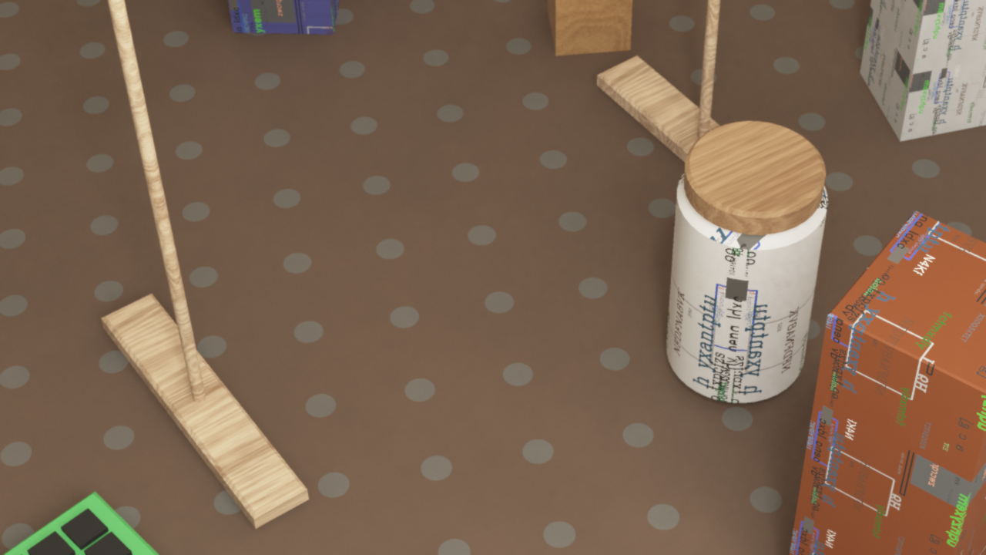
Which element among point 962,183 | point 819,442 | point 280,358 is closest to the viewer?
point 819,442

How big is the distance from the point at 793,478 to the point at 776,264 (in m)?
0.116

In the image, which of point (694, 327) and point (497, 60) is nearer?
point (694, 327)

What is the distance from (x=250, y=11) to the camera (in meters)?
1.164

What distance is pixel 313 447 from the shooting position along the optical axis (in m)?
0.954

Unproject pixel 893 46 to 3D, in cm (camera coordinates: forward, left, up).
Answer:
(107.9, -22.7, 13.1)

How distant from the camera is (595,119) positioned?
111.6 cm

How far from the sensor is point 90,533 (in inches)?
35.45

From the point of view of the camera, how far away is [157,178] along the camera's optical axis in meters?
0.847

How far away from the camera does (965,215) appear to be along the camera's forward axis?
105.6 centimetres

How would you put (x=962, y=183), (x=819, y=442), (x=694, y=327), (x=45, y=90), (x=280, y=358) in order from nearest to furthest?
1. (x=819, y=442)
2. (x=694, y=327)
3. (x=280, y=358)
4. (x=962, y=183)
5. (x=45, y=90)

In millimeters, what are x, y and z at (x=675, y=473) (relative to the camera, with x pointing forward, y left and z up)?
(938, -90, -97)

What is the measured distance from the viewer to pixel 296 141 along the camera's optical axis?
43.65 inches

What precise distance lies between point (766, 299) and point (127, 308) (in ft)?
1.110

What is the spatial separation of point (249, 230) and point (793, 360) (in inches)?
12.33

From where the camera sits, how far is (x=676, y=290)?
93.6cm

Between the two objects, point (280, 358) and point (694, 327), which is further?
point (280, 358)

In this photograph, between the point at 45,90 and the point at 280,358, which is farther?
the point at 45,90

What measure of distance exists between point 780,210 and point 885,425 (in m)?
0.144

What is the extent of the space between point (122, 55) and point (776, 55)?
1.593ft

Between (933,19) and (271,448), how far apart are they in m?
0.425

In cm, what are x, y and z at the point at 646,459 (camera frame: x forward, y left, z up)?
(94.4, -7.6, -9.0)

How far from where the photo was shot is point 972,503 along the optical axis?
76.9 cm
